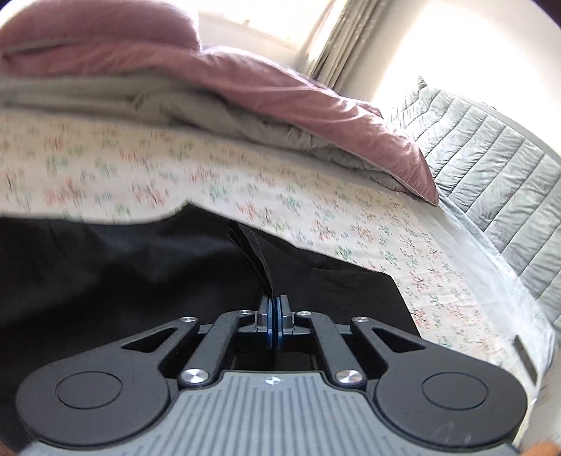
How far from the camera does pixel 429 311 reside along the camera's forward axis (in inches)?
14.30

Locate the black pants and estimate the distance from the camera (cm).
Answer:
(147, 267), 20.1 cm

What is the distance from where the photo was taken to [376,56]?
1.799 meters

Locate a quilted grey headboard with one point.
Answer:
[491,154]

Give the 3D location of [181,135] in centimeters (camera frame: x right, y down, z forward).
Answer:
(-18.6, -21.2, 47.8)

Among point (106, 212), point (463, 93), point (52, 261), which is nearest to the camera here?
point (52, 261)

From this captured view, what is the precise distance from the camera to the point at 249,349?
10.0 cm

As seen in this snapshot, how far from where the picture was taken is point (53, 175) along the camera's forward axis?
0.248 meters

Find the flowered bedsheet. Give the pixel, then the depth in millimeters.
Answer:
(217, 182), 393 millimeters

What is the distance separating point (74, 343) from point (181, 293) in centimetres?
10.2

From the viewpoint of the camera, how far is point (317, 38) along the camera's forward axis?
176.5 centimetres

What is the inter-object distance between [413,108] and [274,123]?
129.5cm

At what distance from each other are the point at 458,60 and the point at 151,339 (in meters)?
2.102

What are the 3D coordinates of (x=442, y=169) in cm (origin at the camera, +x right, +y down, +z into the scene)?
(88.2, -36.4, 110.1)

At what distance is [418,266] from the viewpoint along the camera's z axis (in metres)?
0.471

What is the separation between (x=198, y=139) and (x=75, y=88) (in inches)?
13.26

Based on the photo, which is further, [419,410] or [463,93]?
[463,93]

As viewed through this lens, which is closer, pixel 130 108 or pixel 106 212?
pixel 106 212

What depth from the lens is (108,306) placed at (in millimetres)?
168

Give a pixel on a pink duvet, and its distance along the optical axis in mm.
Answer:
[280,88], 566 mm

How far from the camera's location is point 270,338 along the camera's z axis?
100 millimetres

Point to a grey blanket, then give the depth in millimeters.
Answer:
[196, 115], 510 millimeters
